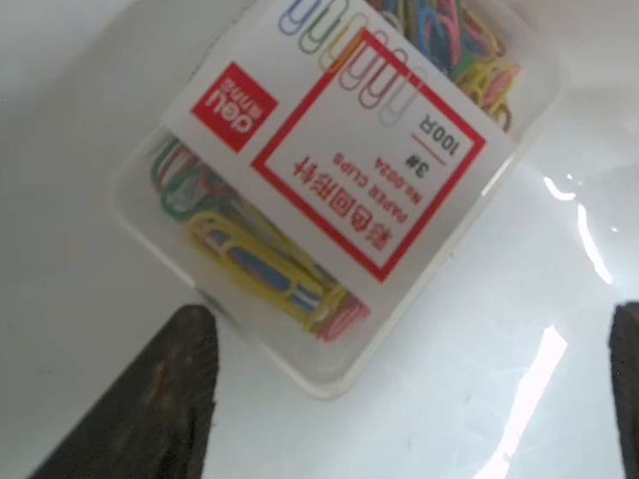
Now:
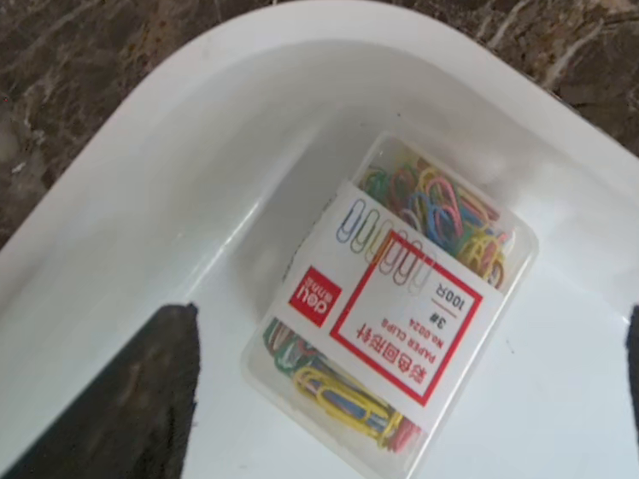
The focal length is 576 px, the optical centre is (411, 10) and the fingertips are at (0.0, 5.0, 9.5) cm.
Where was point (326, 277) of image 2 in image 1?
[256, 81]
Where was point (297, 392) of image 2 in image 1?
[190, 246]
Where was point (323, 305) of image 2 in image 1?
[246, 121]
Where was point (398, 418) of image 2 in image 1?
[339, 295]
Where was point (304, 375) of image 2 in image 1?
[203, 223]
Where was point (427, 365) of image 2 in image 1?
[394, 226]
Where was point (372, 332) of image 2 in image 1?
[318, 170]
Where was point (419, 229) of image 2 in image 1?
[405, 35]
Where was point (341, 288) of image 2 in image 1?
[277, 100]
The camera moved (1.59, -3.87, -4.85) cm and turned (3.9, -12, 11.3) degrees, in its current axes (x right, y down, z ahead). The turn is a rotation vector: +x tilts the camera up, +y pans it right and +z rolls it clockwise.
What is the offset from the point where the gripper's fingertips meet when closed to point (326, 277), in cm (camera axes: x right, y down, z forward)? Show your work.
Same point in image 1: (256, 81)
Lens distortion: small, but non-square pixels can throw off triangulation
Depth ≈ 14.8 cm
Right of the camera ≈ -2.2 cm
Down from the camera ≈ 6.4 cm
From the fingertips = (right, down, depth) − fingertips = (-2.2, 6.4, 14.8) − (0.0, 5.0, 9.5) = (-2.2, 1.4, 5.3) cm
Between the fingers? no
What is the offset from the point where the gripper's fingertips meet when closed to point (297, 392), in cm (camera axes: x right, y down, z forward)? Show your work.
Same point in image 1: (190, 246)
Lens distortion: small, but non-square pixels can throw off triangulation
Depth ≈ 14.5 cm
Right of the camera ≈ -2.9 cm
Down from the camera ≈ 9.0 cm
From the fingertips = (right, down, depth) − fingertips = (-2.9, 9.0, 14.5) − (0.0, 5.0, 9.5) = (-2.9, 4.0, 5.0) cm
Between the fingers? no
